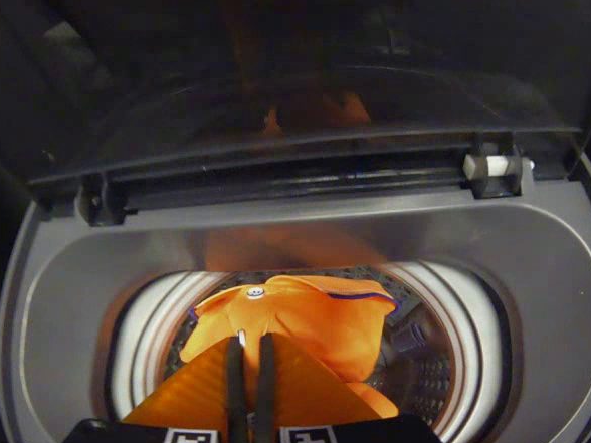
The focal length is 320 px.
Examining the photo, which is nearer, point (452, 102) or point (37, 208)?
point (452, 102)

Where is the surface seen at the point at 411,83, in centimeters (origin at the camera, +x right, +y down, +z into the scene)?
(5.8, -7.4, 13.5)

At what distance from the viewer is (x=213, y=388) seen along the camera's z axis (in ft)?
0.318

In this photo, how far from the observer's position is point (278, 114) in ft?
0.503

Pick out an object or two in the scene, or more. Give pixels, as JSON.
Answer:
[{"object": "washing machine", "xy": [61, 308]}, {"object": "lid", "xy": [242, 9]}, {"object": "orange garment", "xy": [302, 320]}]

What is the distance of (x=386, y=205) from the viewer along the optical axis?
6.58 inches

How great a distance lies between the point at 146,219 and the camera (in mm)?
186

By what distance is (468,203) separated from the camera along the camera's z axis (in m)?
0.159

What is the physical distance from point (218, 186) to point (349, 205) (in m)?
0.078

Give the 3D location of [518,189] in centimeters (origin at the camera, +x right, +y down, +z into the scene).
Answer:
(12.9, -1.8, 15.2)

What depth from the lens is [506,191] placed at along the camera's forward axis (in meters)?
0.153

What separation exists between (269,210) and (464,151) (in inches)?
4.67

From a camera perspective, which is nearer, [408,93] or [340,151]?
[408,93]

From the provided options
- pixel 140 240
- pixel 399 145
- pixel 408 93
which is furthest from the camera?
pixel 140 240

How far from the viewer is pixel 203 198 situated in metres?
0.188

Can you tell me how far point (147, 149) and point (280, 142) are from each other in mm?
78

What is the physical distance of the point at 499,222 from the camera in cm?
16.5

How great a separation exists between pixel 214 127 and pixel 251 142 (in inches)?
0.86
